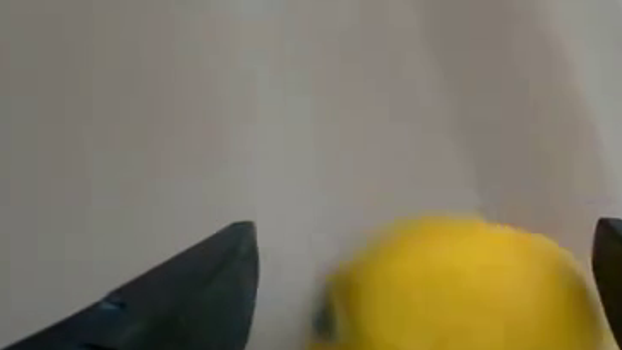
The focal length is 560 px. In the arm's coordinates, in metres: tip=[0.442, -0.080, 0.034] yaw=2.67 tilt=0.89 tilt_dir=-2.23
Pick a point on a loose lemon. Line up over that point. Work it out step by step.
Loose lemon: pixel (466, 338)
Spot straight below the gripper: (420, 250)
Error right in the image ≈ 0.003 m
Error up in the image ≈ -0.019 m
Image right, in the arm's axes = (cos(yaw), sin(yaw)) = (cos(2.67), sin(2.67)) = (-0.891, 0.454)
Image up, in the arm's axes = (-sin(yaw), cos(yaw)) = (-0.454, -0.891)
Move = error right * image right + error up * image up = 0.003 * (-0.891, 0.454) + (-0.019) * (-0.454, -0.891) = (0.006, 0.018) m
New position = tip + move = (0.442, -0.080) + (0.006, 0.018) = (0.448, -0.062) m
Length of the move = sqrt(0.006^2 + 0.018^2) = 0.019 m
Lined up already (within 0.02 m)? 0.019 < 0.02, so yes
